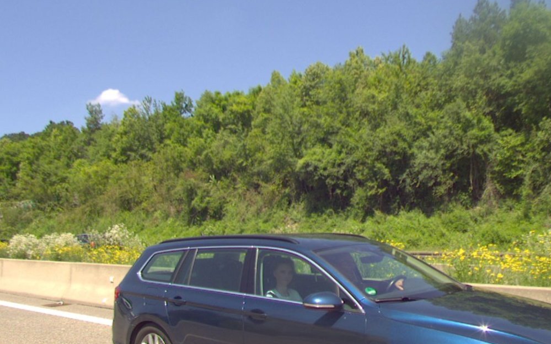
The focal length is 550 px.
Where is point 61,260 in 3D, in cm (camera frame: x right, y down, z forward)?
(-523, 212, 1340)

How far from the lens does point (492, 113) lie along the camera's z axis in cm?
3724

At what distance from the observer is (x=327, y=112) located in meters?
43.7

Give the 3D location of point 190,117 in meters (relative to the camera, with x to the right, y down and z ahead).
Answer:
(-10.95, -6.75, 71.70)

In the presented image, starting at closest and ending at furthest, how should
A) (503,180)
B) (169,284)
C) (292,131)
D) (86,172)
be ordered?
1. (169,284)
2. (503,180)
3. (292,131)
4. (86,172)

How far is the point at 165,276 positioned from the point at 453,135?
103 feet

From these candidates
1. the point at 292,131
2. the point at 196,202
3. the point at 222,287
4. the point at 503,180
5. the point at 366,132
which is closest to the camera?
the point at 222,287

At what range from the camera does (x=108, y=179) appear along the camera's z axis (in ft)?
220

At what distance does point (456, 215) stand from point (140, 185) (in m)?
36.2

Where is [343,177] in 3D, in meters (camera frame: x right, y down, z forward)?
(5.04, 0.43, 40.33)

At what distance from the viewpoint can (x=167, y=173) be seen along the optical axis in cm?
6046

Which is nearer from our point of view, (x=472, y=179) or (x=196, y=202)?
(x=472, y=179)

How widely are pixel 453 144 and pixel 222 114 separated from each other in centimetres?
3601

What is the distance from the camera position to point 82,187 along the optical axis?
217 feet

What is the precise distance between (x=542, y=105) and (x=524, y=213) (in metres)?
6.84

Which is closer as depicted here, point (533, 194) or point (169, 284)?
point (169, 284)

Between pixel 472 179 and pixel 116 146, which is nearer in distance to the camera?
pixel 472 179

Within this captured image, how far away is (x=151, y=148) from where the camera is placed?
238ft

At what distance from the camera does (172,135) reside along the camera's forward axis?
66.8 meters

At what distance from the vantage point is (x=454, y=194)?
1425 inches

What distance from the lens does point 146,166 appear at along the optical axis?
206 feet

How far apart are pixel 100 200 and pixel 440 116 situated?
3710cm

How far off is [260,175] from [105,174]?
26063mm
